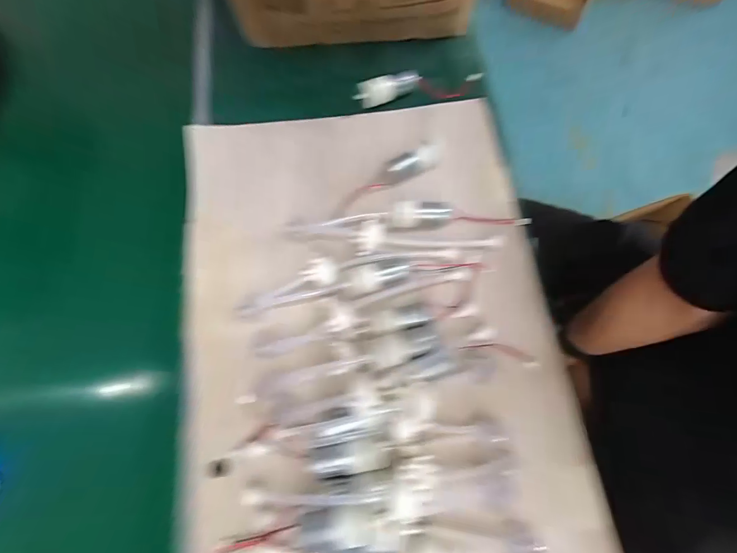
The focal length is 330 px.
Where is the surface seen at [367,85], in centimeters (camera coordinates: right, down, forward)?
(-0.1, -21.5, 37.8)

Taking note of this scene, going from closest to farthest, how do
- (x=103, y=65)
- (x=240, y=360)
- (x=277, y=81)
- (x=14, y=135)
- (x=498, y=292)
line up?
(x=240, y=360) < (x=498, y=292) < (x=277, y=81) < (x=14, y=135) < (x=103, y=65)

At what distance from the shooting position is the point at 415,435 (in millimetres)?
267

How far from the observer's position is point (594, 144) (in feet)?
4.141

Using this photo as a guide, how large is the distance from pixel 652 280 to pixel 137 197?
795 millimetres

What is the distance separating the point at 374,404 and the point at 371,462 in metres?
0.049

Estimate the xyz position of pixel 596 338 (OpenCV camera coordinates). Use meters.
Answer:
(0.303, 0.083, 0.445)

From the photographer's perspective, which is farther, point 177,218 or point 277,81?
point 177,218

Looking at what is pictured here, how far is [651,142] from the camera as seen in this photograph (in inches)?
48.32

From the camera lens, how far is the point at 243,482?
0.269m

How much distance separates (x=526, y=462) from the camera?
0.279 m

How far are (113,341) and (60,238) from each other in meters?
0.201

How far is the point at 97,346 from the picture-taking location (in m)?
0.606

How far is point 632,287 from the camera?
14.64 inches

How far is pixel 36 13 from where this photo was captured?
0.604 m

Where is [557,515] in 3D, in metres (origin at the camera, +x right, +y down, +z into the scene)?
(0.153, 0.193, 0.271)

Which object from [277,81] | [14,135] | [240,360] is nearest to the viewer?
[240,360]

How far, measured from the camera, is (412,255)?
0.327 metres

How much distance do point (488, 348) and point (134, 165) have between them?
0.684m

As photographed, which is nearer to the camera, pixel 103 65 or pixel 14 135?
pixel 14 135

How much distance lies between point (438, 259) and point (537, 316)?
0.108m

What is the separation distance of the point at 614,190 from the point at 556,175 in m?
0.226

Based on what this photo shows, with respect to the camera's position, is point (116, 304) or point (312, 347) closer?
point (312, 347)
